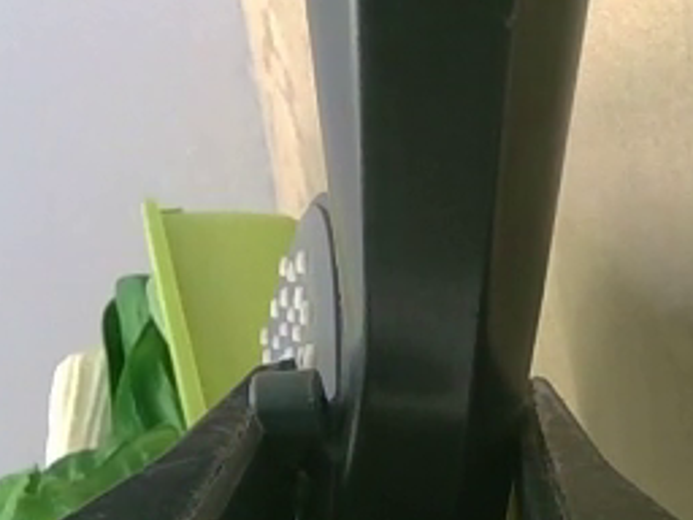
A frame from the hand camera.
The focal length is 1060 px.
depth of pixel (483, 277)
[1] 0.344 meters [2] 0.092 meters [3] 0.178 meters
2
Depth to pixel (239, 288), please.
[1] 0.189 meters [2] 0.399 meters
2
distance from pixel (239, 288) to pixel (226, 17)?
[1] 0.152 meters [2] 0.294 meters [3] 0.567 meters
2
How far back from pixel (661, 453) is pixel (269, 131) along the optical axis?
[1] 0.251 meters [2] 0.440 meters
2
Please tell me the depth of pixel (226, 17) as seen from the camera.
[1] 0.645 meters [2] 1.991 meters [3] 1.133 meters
1
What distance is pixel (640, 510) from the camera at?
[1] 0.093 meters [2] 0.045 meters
1
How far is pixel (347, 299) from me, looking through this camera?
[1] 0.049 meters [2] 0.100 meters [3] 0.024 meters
2
